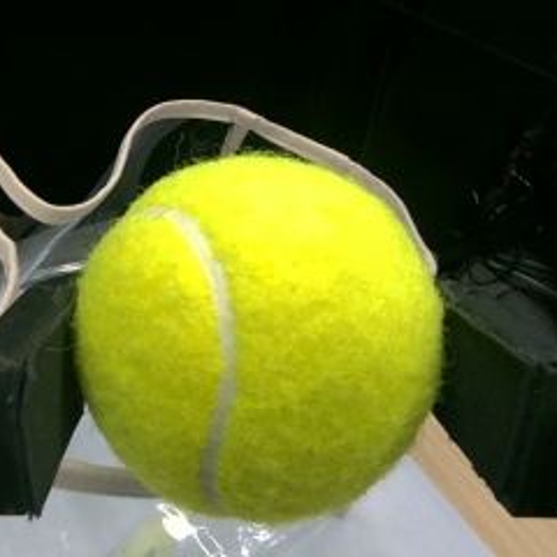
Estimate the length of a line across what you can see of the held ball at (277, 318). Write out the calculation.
True size ≈ 5.1 cm
Opposite edges: (129, 468), (388, 208)
Size in the image = sqrt((388 - 129)^2 + (468 - 208)^2) = 367 px
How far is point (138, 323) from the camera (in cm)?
6.1
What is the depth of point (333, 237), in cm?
6.0
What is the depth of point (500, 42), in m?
1.273
